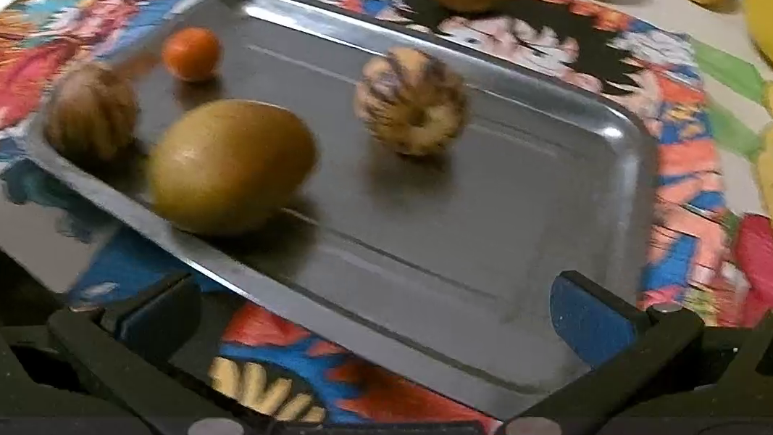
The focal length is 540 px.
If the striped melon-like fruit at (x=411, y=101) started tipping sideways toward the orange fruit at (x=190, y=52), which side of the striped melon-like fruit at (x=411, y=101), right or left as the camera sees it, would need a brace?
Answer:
left
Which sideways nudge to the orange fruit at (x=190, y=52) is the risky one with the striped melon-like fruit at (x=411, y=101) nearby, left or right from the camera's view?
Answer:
right
